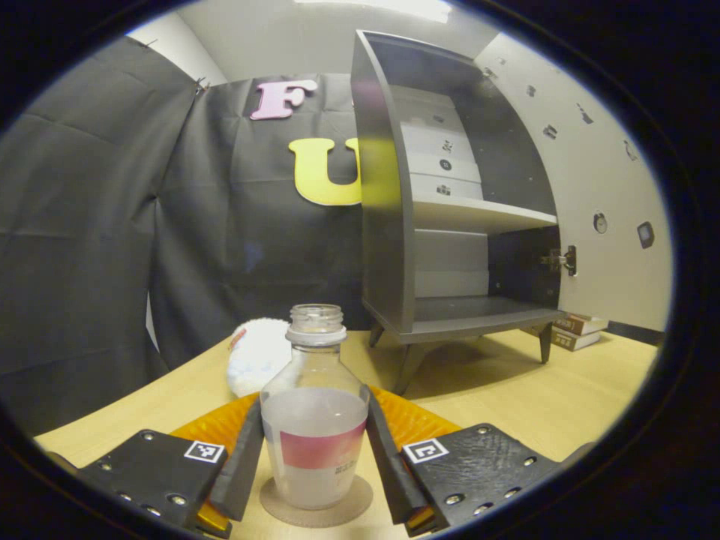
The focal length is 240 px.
Input: Is the distance from the camera to the grey cabinet near (386, 211) greater than the distance to pixel (285, 214)? True or false?
Output: false
Input: What is the true 3D distance from the grey cabinet near (386, 211) to pixel (267, 375)? A rough figure will do.
Output: 13in
Input: Roughly how far is pixel (234, 139) from pixel (187, 175) in the actual scene? A rough figure will do.
Output: 10in
Input: I'm wondering how far pixel (448, 124) is from pixel (316, 353). A rough figure will do.
Output: 35in
Input: Distance of pixel (267, 375) from the lens? A rough figure will do.
Output: 11in
Input: Give me the depth of pixel (316, 353). A rough figure will do.
Output: 4in
Input: what depth is pixel (448, 124) at
A rough figure will do.
Output: 25in
